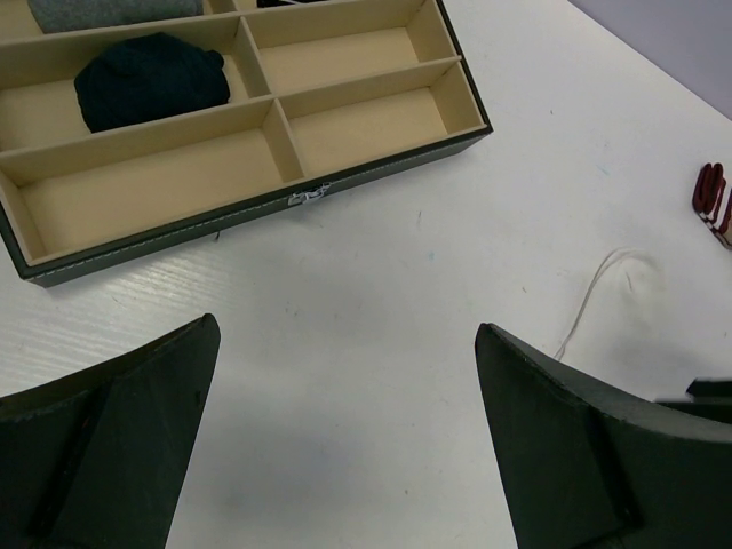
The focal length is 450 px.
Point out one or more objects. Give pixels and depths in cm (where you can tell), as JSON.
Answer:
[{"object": "dark navy sock roll", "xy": [149, 80], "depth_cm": 26.3}, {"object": "red-striped cuff", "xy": [711, 195], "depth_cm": 54.5}, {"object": "grey sock", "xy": [109, 12]}]

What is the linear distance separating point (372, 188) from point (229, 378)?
18.5 centimetres

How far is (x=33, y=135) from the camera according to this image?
27.3 centimetres

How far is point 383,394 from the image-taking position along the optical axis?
35.0 centimetres

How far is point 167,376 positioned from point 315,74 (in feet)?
1.004

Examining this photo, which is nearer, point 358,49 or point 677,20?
point 358,49

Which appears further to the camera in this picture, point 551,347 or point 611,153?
point 611,153

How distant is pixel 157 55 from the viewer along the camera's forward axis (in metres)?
0.268

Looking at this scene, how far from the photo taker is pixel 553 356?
0.424 metres

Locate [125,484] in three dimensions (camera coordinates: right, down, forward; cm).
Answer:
(-5.0, 4.3, 9.3)

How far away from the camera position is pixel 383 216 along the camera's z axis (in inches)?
14.55

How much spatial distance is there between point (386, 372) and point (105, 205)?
230mm

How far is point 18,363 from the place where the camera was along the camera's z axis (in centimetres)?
26.1

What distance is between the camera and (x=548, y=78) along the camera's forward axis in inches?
18.43

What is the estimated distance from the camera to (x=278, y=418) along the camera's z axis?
0.316 metres

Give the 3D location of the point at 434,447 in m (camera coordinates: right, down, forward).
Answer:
(0.057, 0.138, 0.362)

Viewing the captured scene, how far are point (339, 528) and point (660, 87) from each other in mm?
608

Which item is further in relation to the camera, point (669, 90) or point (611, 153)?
point (669, 90)
